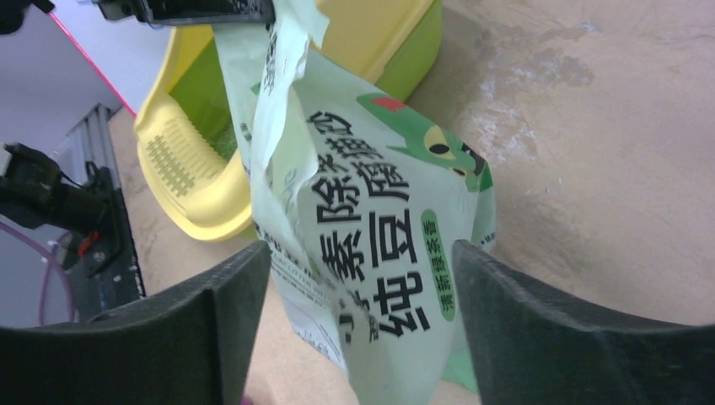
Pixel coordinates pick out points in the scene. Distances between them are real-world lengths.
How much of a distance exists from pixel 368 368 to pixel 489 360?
0.066m

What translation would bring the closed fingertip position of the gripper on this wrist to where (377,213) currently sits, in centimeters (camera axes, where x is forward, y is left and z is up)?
(1.6, -0.7, 1.3)

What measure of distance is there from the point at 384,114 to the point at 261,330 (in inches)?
10.34

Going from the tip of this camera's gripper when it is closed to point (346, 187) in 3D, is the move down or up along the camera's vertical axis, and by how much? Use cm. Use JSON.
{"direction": "up", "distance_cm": 2.4}

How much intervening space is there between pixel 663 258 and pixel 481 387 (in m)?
0.223

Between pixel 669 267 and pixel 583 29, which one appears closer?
pixel 669 267

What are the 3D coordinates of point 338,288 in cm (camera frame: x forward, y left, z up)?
(15.2, 1.1, -3.3)

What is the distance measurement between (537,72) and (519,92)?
26 mm

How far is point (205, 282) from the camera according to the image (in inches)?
3.82

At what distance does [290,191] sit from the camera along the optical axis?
138 mm

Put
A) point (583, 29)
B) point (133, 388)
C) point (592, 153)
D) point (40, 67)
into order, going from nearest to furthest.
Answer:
point (133, 388), point (592, 153), point (583, 29), point (40, 67)

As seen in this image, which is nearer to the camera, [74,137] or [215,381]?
[215,381]

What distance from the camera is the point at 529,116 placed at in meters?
0.330

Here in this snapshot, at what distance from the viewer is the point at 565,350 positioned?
6.2cm

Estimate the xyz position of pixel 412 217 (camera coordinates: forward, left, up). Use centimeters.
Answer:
(17.5, -2.3, -0.4)

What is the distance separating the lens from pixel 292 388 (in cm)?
33.1

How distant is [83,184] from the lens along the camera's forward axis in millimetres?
605

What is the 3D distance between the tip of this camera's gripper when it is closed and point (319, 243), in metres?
0.017

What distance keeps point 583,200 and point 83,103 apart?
2.853 ft

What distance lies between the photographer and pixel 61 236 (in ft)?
1.911

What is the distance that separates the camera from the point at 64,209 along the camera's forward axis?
50.3 centimetres

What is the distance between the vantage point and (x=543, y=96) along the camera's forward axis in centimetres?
33.0

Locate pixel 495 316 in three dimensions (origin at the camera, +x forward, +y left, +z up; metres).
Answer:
(0.096, -0.034, -0.028)

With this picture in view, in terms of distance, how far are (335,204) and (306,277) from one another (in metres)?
0.033

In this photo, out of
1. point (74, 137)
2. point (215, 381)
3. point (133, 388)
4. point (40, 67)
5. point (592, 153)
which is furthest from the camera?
point (74, 137)

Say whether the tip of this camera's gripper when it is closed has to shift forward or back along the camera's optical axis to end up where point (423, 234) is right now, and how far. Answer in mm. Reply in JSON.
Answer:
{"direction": "forward", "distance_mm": 27}

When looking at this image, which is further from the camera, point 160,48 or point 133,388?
point 160,48
